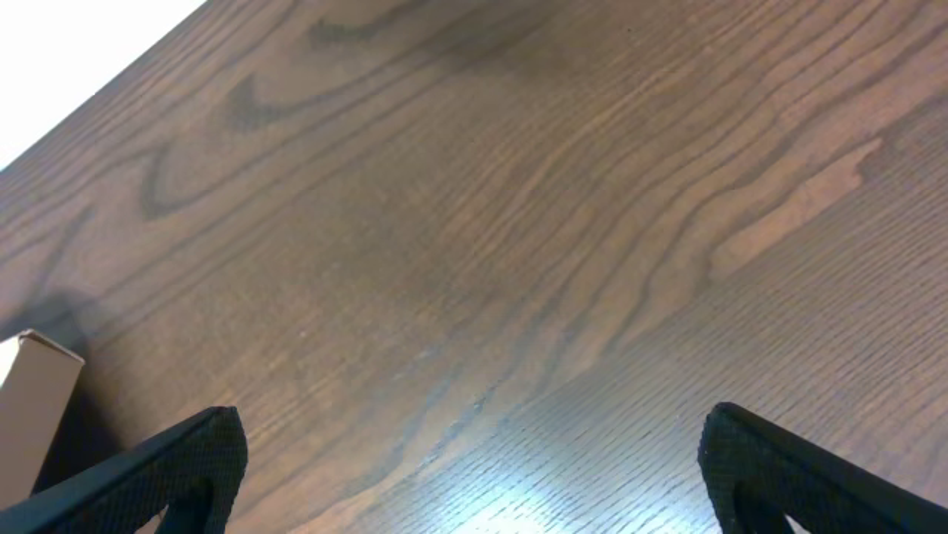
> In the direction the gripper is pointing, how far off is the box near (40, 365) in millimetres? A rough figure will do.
175
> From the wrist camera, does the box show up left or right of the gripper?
left
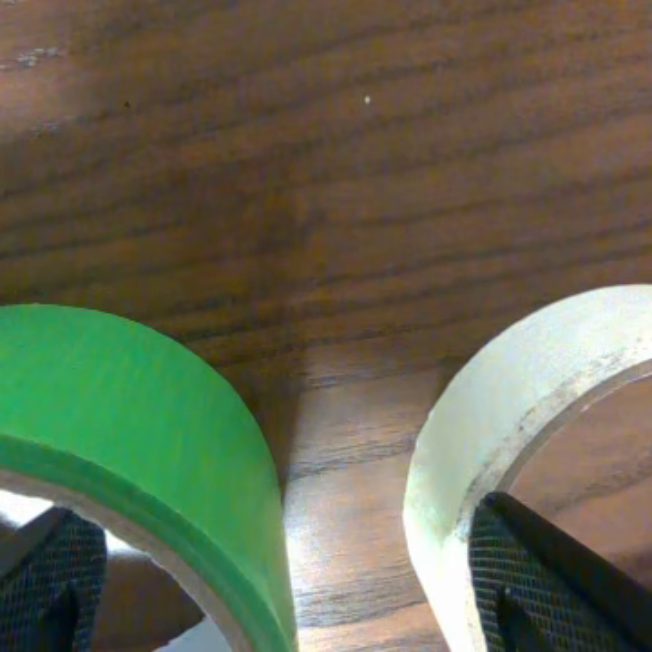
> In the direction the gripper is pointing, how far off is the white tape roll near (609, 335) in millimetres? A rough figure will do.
17
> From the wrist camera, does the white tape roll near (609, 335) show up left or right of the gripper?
right
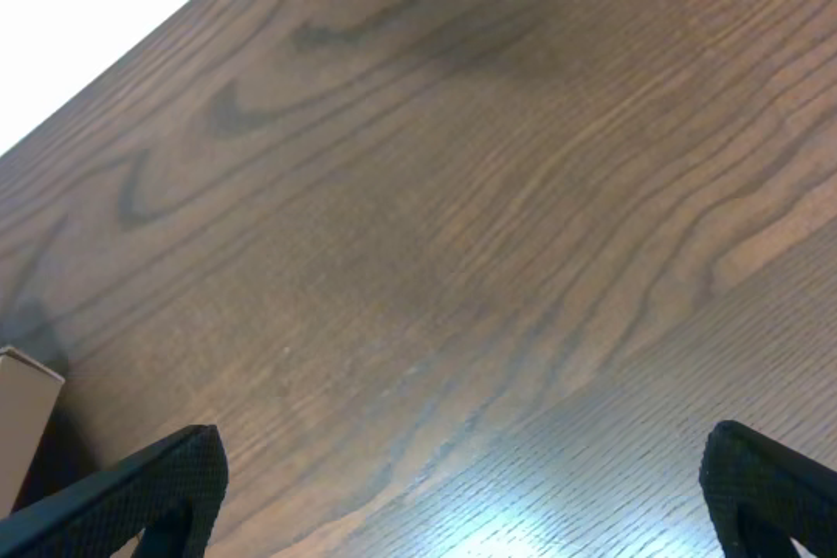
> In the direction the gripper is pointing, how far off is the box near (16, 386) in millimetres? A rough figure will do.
173
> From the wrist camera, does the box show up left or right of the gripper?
left
